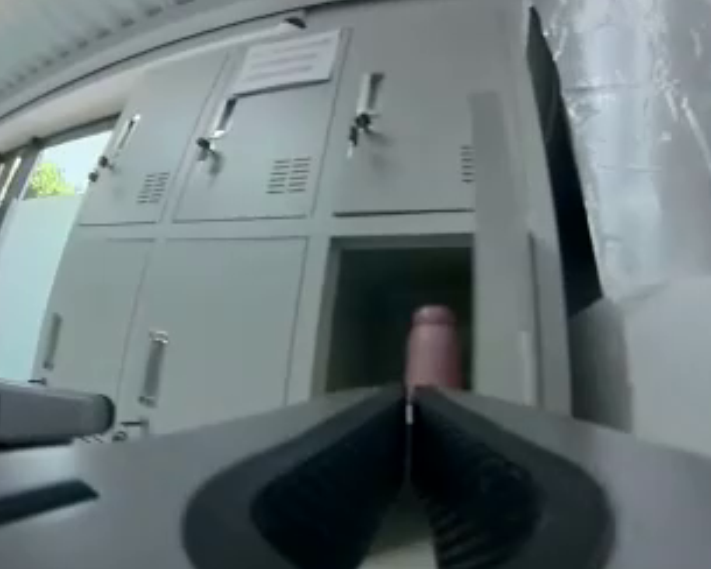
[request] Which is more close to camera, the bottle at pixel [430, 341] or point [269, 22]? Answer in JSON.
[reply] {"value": "bottle at pixel [430, 341]"}
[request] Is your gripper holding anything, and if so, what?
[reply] Nothing; its jaws look closed and empty.
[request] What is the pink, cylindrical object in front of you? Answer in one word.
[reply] Bottle
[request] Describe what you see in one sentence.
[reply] A bank of grey metal lockers, some with keys in their locks, stands in front of the gripper, and one lower compartment is open with a pink bottle visible in front of its dark interior.
